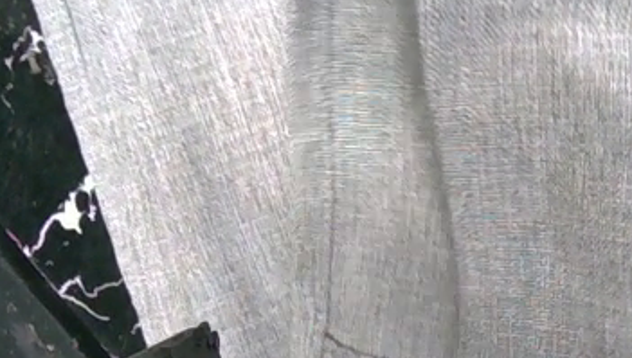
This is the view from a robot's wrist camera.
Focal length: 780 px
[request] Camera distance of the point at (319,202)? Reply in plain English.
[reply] I'd say 21.5 centimeters.
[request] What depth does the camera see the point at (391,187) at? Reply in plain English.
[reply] Depth: 20.6 centimeters.
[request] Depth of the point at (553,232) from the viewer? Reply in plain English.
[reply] Roughly 16.6 centimeters.
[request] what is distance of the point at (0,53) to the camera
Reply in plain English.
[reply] 26.9 centimeters, roughly.
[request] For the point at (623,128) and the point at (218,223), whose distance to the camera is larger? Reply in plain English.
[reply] The point at (218,223) is the farther one.
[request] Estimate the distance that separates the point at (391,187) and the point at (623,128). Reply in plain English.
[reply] ~6.9 centimeters
